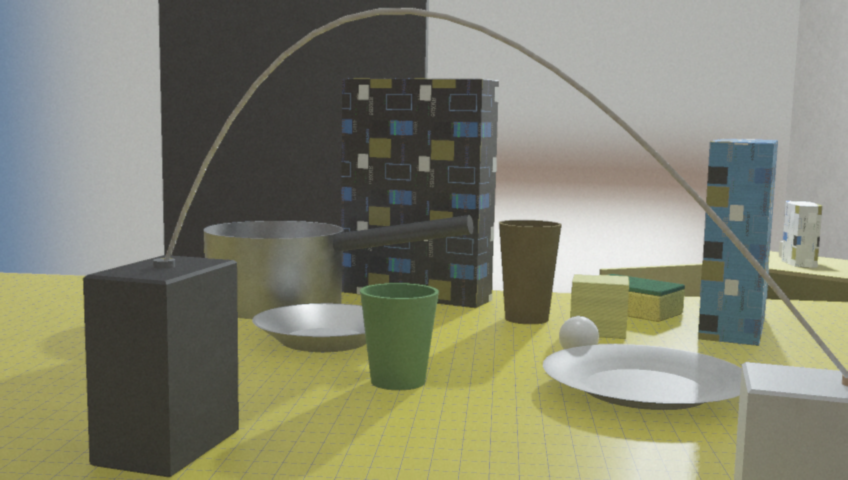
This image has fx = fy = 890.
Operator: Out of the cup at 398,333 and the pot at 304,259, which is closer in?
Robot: The cup.
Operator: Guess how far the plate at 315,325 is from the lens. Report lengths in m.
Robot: 0.98 m.
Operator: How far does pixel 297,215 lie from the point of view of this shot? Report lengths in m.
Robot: 2.84 m.
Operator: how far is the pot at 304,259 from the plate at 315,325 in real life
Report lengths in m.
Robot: 0.09 m.
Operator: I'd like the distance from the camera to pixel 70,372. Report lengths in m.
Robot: 0.81 m.
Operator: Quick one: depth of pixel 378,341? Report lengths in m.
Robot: 0.77 m.
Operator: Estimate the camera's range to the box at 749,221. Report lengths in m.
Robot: 0.94 m.
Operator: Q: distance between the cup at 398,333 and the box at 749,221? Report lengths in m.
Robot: 0.42 m.
